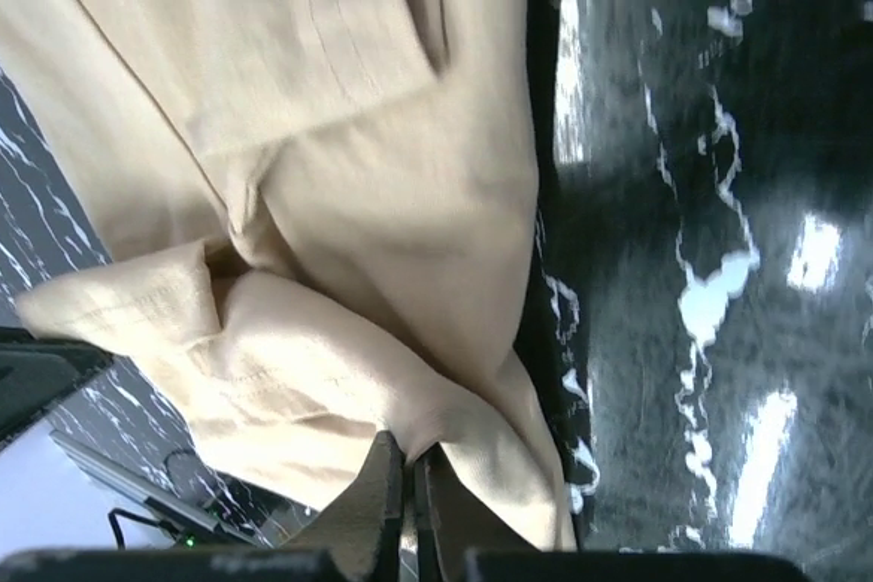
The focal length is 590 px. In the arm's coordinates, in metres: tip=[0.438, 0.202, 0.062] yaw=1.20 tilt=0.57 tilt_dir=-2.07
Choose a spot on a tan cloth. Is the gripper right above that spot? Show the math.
Tan cloth: at (302, 175)
Going straight down, the gripper lands at: (469, 364)
Gap right in the picture ≈ -0.055 m
Gap up in the picture ≈ 0.043 m
Picture right, in the arm's axes = (cos(yaw), sin(yaw)) = (cos(1.20), sin(1.20)) = (0.362, 0.932)
Picture up, in the arm's axes = (-sin(yaw), cos(yaw)) = (-0.932, 0.362)
Move = gap right · picture right + gap up · picture up = -0.055 · (0.362, 0.932) + 0.043 · (-0.932, 0.362) = (-0.060, -0.036) m
Target = tip + move = (0.438, 0.202) + (-0.060, -0.036) = (0.378, 0.166) m
Distance to move = √((-0.060)² + (-0.036)²) = 0.070 m
Lined up (within 0.02 m)? 0.070 ≥ 0.02, so no
